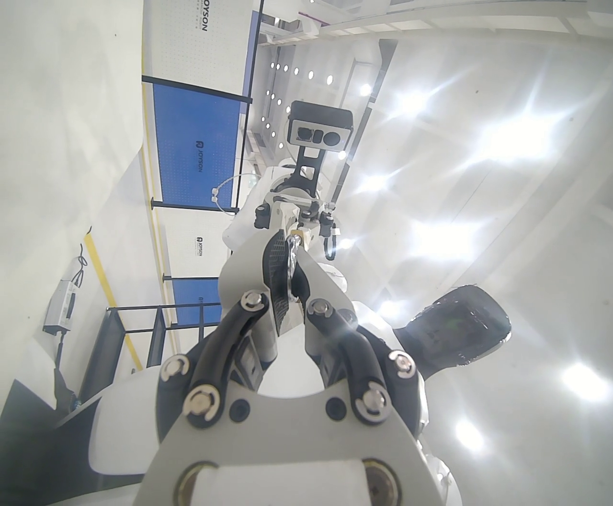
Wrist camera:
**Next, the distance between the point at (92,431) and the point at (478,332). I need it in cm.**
78.8 centimetres.

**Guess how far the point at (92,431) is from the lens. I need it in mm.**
351 millimetres.

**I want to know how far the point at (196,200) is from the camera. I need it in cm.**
309.4 centimetres.

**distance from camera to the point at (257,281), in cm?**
10.7 centimetres.

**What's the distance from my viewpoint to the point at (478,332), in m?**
0.507 metres.

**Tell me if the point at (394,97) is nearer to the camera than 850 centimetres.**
Yes.

